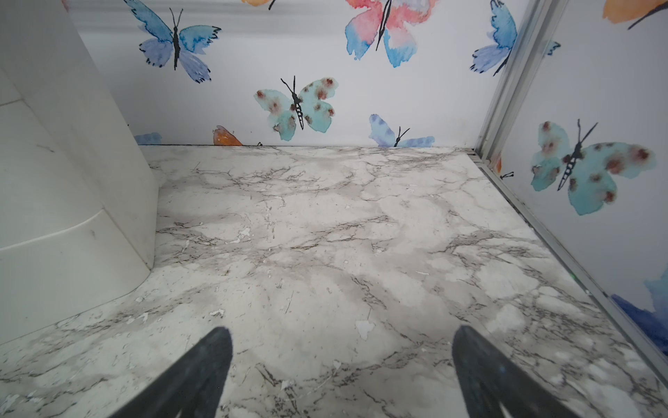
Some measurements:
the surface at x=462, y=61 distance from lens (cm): 38.9
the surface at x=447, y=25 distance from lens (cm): 36.2
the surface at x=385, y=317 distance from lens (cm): 20.1
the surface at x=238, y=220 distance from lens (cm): 28.7
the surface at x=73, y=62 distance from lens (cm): 19.7
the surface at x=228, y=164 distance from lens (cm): 38.4
